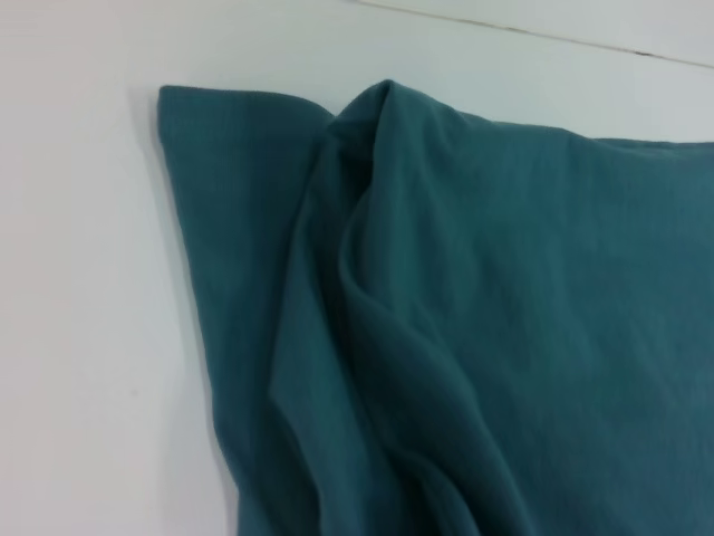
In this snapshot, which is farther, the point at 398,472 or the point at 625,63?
the point at 625,63

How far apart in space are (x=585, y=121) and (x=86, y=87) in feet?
0.834

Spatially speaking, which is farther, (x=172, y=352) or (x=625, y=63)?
(x=625, y=63)

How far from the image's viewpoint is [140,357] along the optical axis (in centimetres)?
20.3

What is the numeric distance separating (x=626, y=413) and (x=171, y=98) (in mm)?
206

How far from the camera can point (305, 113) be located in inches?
10.26

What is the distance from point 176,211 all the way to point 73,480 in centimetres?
9.3

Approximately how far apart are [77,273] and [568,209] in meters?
0.200

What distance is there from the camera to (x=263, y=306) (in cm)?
22.2

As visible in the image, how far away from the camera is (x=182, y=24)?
275 mm

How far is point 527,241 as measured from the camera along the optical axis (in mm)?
271

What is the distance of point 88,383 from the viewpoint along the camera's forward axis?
0.635 ft

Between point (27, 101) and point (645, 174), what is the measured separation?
10.67 inches

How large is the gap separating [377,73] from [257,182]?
0.342ft

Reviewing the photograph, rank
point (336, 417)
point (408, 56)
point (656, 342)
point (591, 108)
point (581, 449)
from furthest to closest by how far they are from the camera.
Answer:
point (591, 108) > point (408, 56) > point (656, 342) > point (581, 449) > point (336, 417)

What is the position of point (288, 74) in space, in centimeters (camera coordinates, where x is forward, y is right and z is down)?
(28.8, -2.6, -8.4)

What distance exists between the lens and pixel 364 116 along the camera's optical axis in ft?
0.845

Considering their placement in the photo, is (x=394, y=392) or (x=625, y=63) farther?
(x=625, y=63)

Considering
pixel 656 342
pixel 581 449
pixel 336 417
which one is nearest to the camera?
pixel 336 417

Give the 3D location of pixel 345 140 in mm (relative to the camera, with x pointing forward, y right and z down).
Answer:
(253, -2, -50)

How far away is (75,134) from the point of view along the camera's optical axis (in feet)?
0.755

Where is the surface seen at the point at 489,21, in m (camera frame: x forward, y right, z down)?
(0.374, 0.076, -0.137)

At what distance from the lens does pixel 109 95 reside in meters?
0.244
